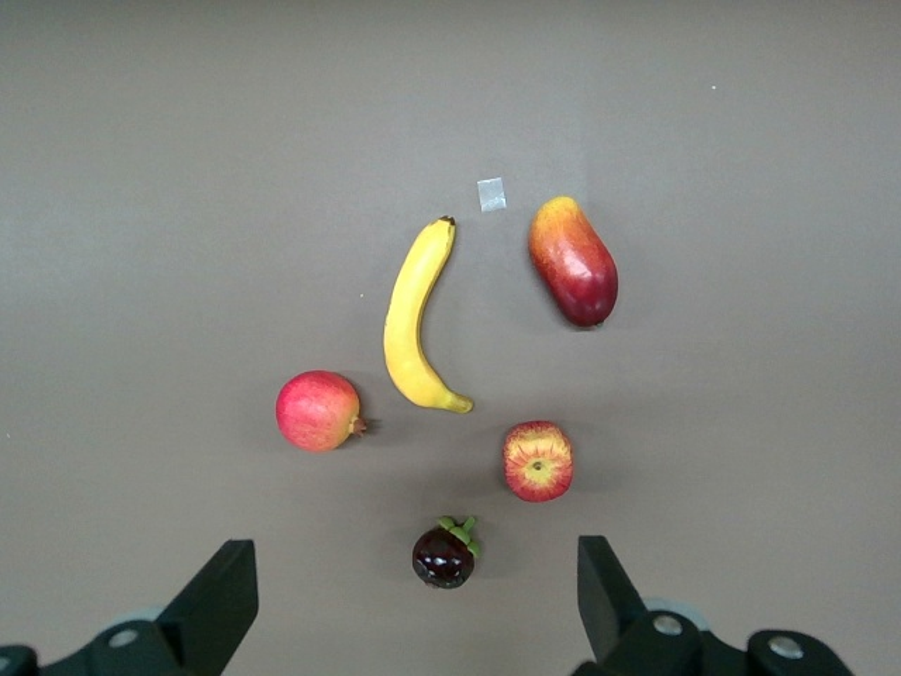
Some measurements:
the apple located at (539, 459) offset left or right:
Right by 8.6 cm
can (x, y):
Not visible
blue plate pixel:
Not in view
